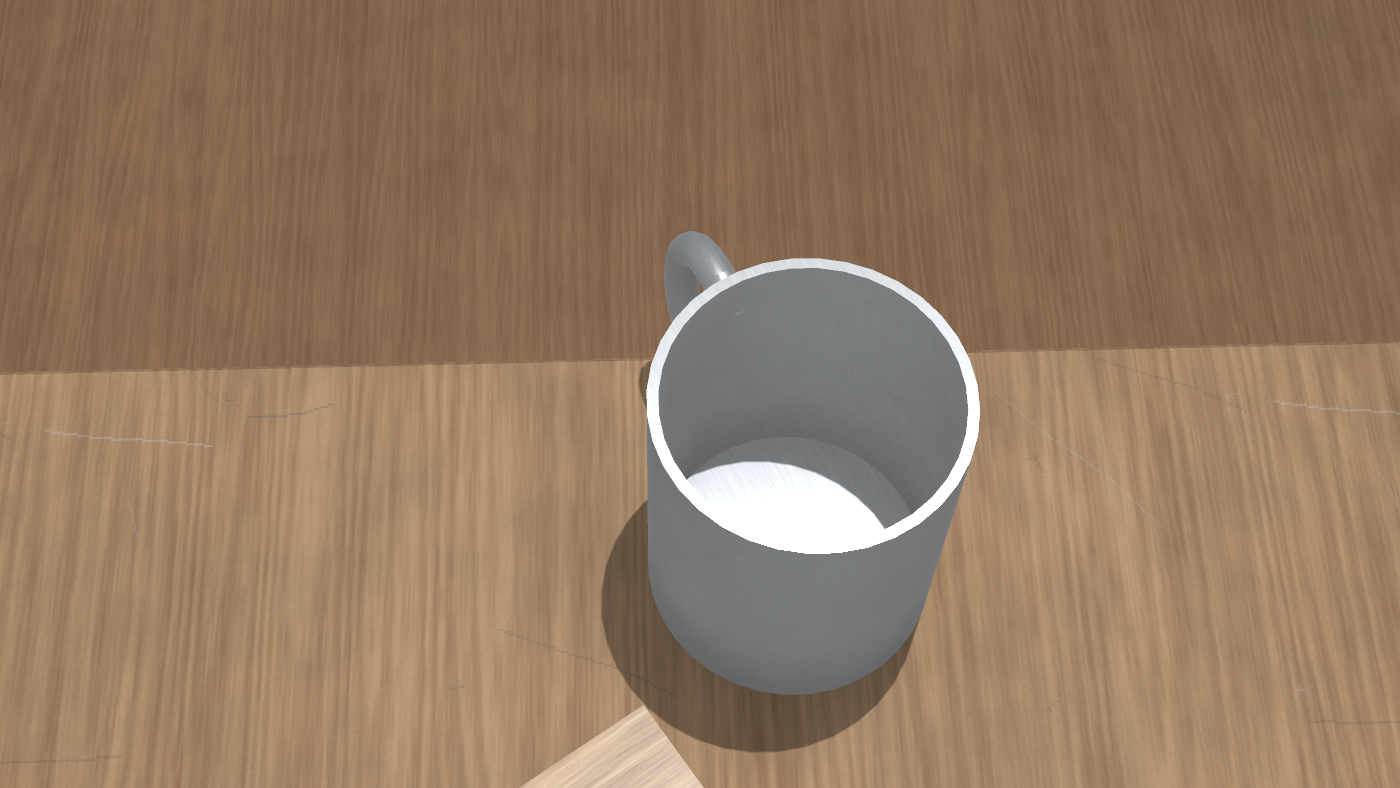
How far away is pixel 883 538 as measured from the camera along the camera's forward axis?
48.1 cm

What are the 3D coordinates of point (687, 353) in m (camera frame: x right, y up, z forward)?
(-0.003, 0.011, 0.524)

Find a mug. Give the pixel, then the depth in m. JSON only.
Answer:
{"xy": [800, 455], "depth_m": 0.601}

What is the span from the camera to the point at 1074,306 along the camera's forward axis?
156.0 centimetres

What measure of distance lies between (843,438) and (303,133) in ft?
3.658

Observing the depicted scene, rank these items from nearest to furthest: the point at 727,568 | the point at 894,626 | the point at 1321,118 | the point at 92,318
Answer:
the point at 727,568
the point at 894,626
the point at 92,318
the point at 1321,118

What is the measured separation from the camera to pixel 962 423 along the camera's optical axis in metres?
0.507

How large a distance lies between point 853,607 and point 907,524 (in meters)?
0.041

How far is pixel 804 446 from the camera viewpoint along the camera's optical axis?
602 millimetres

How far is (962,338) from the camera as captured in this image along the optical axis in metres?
1.544

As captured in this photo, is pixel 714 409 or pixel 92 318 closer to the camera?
pixel 714 409

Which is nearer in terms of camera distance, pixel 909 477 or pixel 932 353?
pixel 932 353

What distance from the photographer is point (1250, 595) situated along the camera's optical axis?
0.586 m

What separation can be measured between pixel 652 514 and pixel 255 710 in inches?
5.19

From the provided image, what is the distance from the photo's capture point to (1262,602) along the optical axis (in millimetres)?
585

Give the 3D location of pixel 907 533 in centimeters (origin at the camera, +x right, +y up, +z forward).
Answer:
(5.1, -3.4, 48.4)

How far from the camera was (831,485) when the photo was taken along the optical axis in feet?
1.955

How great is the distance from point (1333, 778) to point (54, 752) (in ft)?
1.188
